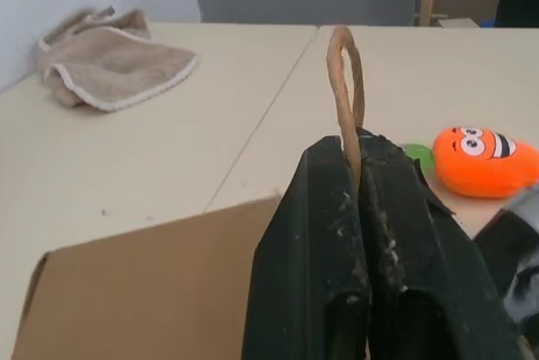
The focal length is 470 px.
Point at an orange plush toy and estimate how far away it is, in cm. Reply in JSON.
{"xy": [481, 163], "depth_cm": 39.7}
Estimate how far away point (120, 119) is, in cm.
60.7
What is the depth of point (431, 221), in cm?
6.5
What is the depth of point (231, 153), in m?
0.514
